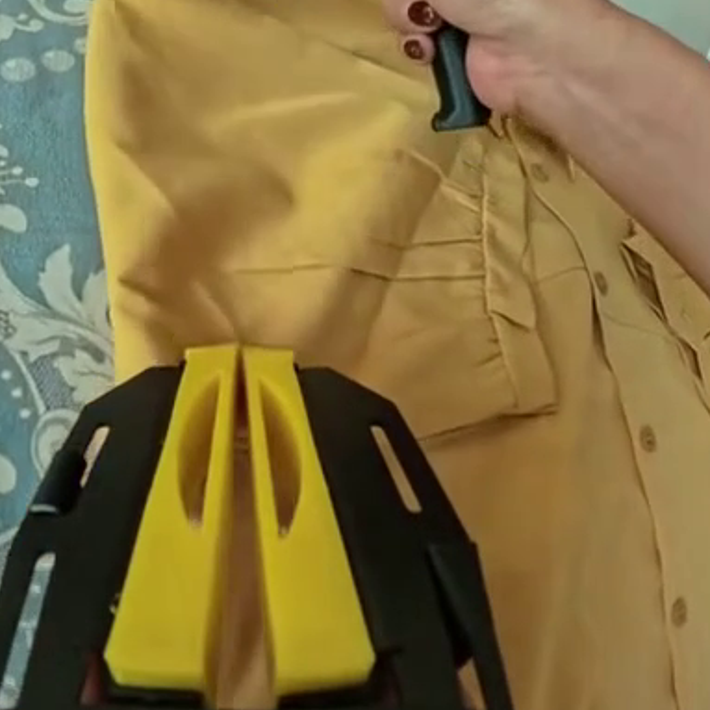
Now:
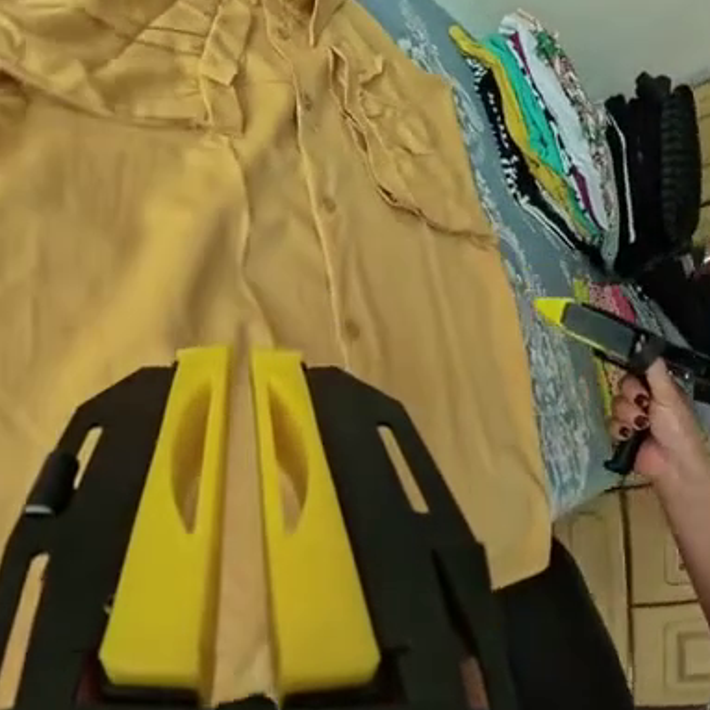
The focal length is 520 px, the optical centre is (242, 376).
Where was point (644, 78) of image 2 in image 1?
out of view
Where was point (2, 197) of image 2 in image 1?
hidden
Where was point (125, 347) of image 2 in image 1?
out of view
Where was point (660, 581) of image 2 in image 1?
out of view
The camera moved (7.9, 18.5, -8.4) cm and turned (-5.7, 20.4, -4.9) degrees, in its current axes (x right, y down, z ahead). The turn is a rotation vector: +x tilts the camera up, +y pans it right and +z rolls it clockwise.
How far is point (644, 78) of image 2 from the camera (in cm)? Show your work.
Same point in image 1: out of view, so can't triangulate
Depth by eye ≈ 99.4 cm
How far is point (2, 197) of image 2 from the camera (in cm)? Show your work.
Same point in image 1: hidden, so can't triangulate
Depth by eye ≈ 25.7 cm
